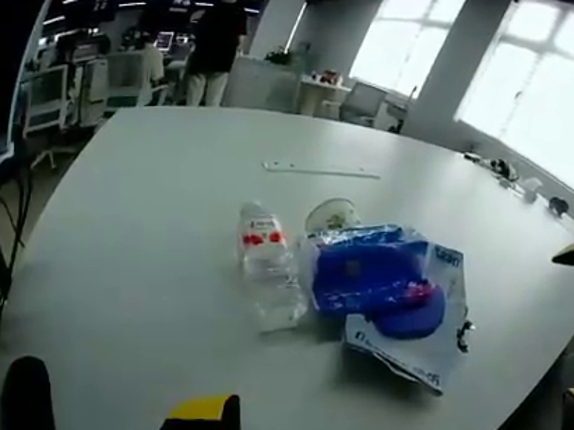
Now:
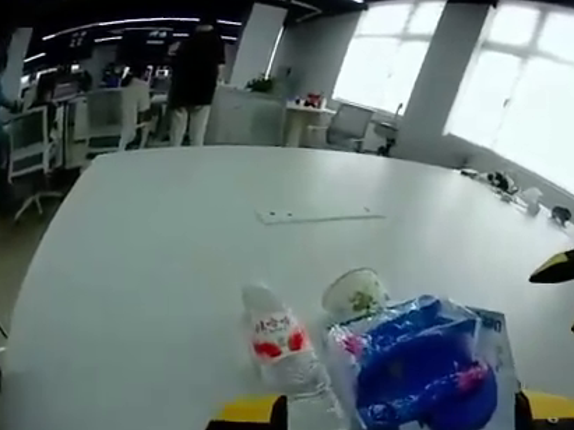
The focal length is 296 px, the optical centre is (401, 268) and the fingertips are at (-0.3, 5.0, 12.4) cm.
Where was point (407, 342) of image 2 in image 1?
[363, 246]
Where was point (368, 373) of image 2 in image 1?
[327, 262]
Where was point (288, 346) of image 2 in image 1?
[269, 239]
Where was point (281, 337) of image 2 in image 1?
[265, 232]
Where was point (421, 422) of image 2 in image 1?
[367, 318]
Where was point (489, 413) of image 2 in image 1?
[433, 327]
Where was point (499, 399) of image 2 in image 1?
[445, 318]
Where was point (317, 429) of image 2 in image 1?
[279, 307]
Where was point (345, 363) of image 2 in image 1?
[310, 254]
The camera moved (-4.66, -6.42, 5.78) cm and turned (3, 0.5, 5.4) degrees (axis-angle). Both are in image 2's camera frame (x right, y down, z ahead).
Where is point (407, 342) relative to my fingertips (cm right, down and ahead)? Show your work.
In image 1: (363, 246)
Lens distortion: small
Corrected for the turn = (363, 246) rotated by (-3, -0.5, -5.4) degrees = (359, 265)
Parallax in y = 265 - 342 = -77 px
Pixels from centre = 265 - 268 = -3 px
Depth = (focal length * move down - pixels from centre * move ahead) / parallax = (296 * (-6.42) - (-3) * 5.78) / (-77) = (-1900.32 - (-17.34)) / (-77) = -1882.98 / (-77) = 24.5 cm
Right of the camera ≈ 0.5 cm
Down from the camera ≈ 6.3 cm
Offset = (right, down, depth) - fingertips = (0.5, 6.3, 24.5) - (-0.3, 5.0, 12.4) = (0.8, 1.3, 12.1) cm
Between the fingers? no
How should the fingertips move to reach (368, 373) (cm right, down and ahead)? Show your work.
In image 1: (327, 262)
Lens distortion: small
Corrected for the turn = (327, 262) rotated by (-3, -0.5, -5.4) degrees = (325, 285)
Parallax in y = 285 - 373 = -88 px
Pixels from centre = 285 - 268 = 17 px
Depth = (focal length * move down - pixels from centre * move ahead) / parallax = (296 * (-6.42) - 17 * 5.78) / (-88) = (-1900.32 - 98.26) / (-88) = -1998.58 / (-88) = 22.7 cm
Right of the camera ≈ -2.6 cm
Down from the camera ≈ 8.4 cm
Offset = (right, down, depth) - fingertips = (-2.6, 8.4, 22.7) - (-0.3, 5.0, 12.4) = (-2.3, 3.4, 10.3) cm
Between the fingers? no
